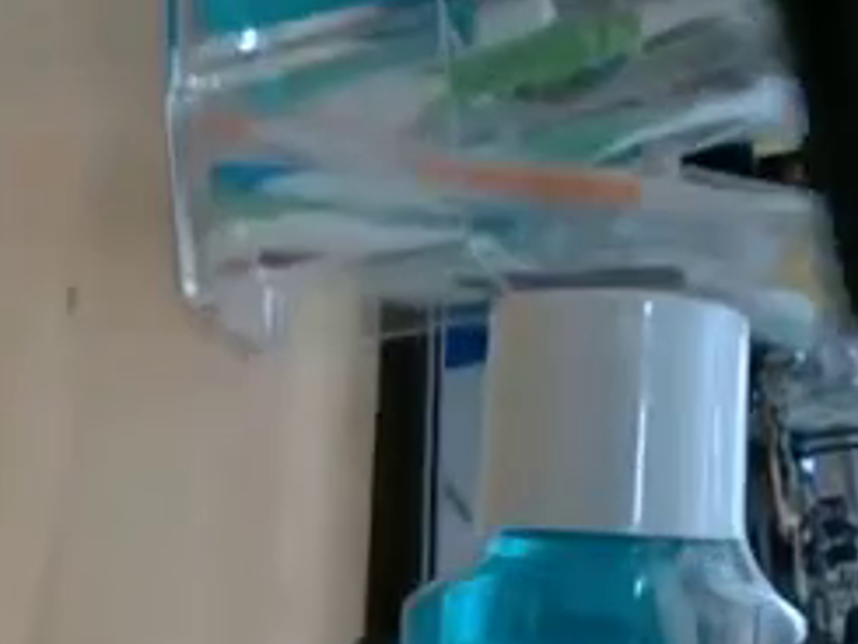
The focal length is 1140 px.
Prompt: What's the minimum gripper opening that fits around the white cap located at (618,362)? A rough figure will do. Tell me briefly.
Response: My estimate is 22 millimeters.

